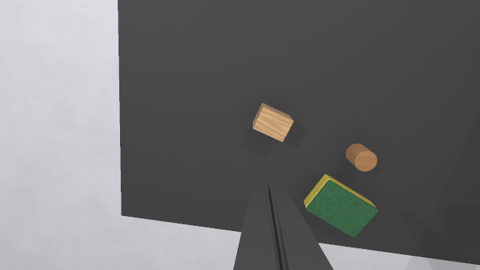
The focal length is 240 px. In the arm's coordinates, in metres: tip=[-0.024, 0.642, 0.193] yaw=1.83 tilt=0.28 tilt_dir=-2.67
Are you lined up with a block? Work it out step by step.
Block: pixel (272, 122)
Spot straight below the gripper: (256, 96)
Offset right in the image ≈ 0.020 m
Offset up in the image ≈ -0.029 m
Image right, in the arm's axes = (cos(yaw), sin(yaw)) = (cos(1.83), sin(1.83)) = (-0.256, 0.967)
Image up, in the arm's axes = (-sin(yaw), cos(yaw)) = (-0.967, -0.256)
Move = offset right · image right + offset up · image up = 0.020 · (-0.256, 0.967) + (-0.029) · (-0.967, -0.256) = (0.023, 0.027) m
New position = tip + move = (-0.024, 0.642) + (0.023, 0.027) = (-0.001, 0.669) m
Distance to move = √(0.023² + 0.027²) = 0.035 m
Lined up (within 0.02 m)? 0.035 ≥ 0.02, so no
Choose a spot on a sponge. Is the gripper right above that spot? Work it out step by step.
Sponge: pixel (340, 206)
Spot straight below the gripper: (256, 96)
Offset right in the image ≈ 0.121 m
Offset up in the image ≈ -0.156 m
Image right, in the arm's axes = (cos(yaw), sin(yaw)) = (cos(1.83), sin(1.83)) = (-0.256, 0.967)
Image up, in the arm's axes = (-sin(yaw), cos(yaw)) = (-0.967, -0.256)
Move = offset right · image right + offset up · image up = 0.121 · (-0.256, 0.967) + (-0.156) · (-0.967, -0.256) = (0.120, 0.157) m
New position = tip + move = (-0.024, 0.642) + (0.120, 0.157) = (0.096, 0.799) m
Distance to move = √(0.120² + 0.157²) = 0.198 m
Lined up (within 0.02 m)? 0.198 ≥ 0.02, so no
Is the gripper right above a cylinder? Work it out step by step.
Cylinder: pixel (361, 157)
Spot straight below the gripper: (256, 96)
Offset right in the image ≈ 0.138 m
Offset up in the image ≈ -0.077 m
Image right, in the arm's axes = (cos(yaw), sin(yaw)) = (cos(1.83), sin(1.83)) = (-0.256, 0.967)
Image up, in the arm's axes = (-sin(yaw), cos(yaw)) = (-0.967, -0.256)
Move = offset right · image right + offset up · image up = 0.138 · (-0.256, 0.967) + (-0.077) · (-0.967, -0.256) = (0.039, 0.153) m
New position = tip + move = (-0.024, 0.642) + (0.039, 0.153) = (0.015, 0.795) m
Distance to move = √(0.039² + 0.153²) = 0.158 m
Lined up (within 0.02 m)? 0.158 ≥ 0.02, so no
